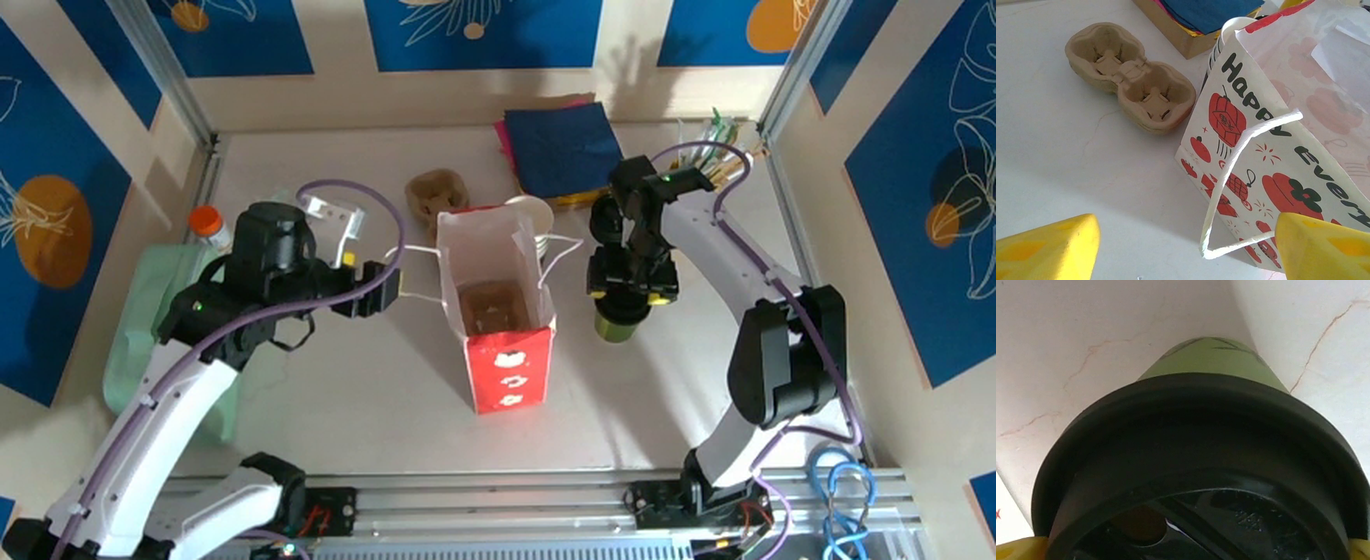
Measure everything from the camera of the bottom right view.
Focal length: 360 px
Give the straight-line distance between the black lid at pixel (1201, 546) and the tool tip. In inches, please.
It measures 0.6 inches.
